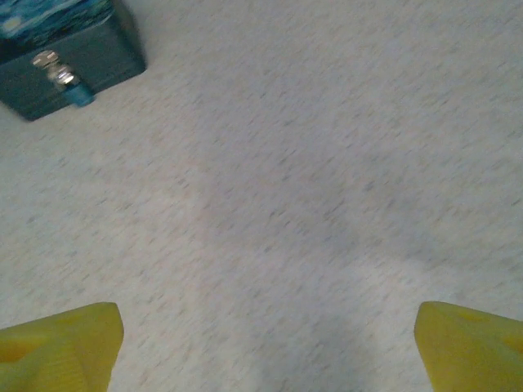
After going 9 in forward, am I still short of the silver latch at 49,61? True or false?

true

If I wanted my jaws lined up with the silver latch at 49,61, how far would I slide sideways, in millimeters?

227 left

